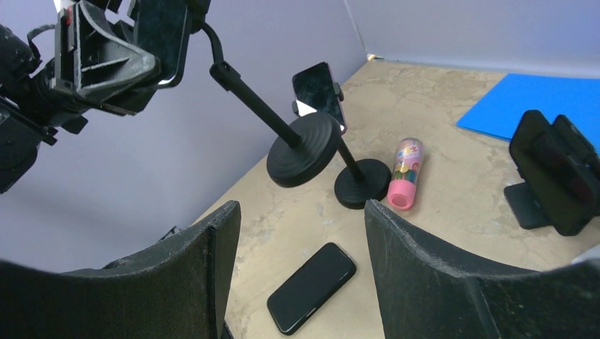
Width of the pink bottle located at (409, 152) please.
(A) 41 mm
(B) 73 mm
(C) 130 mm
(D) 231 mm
A
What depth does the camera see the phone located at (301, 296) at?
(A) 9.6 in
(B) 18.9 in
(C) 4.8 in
B
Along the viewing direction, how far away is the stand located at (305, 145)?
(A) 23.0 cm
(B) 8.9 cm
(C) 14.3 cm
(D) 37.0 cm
D
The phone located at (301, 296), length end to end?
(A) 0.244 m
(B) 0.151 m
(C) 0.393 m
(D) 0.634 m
B
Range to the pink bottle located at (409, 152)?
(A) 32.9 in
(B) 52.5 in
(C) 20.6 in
C
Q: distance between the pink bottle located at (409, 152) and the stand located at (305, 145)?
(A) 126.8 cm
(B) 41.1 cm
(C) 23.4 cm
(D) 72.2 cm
C
